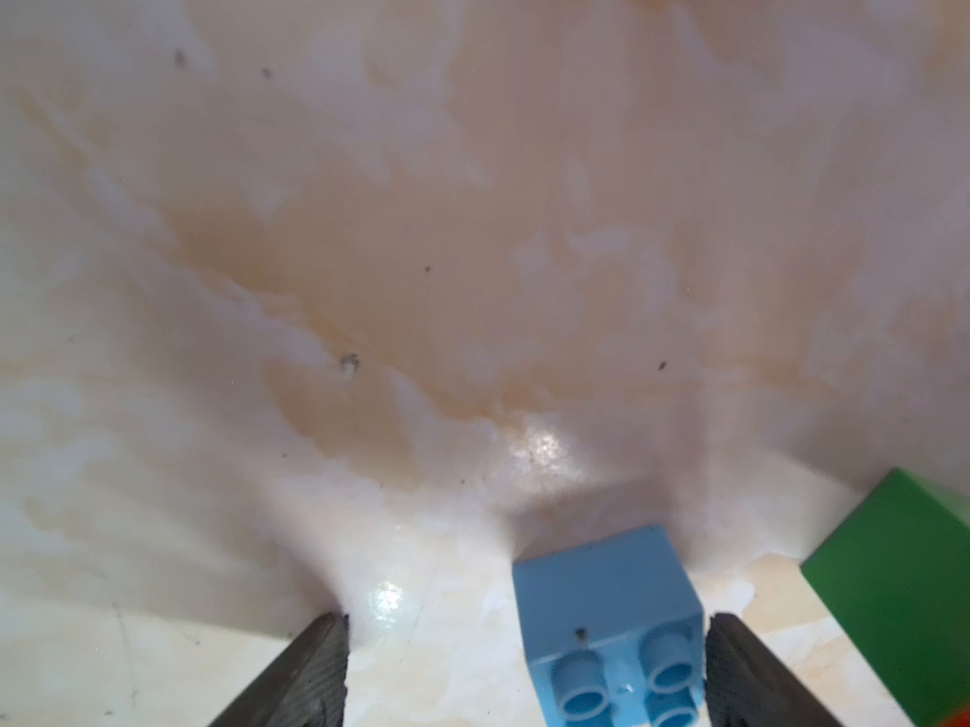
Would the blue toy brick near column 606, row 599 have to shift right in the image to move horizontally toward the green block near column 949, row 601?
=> yes
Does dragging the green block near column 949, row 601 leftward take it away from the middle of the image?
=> no
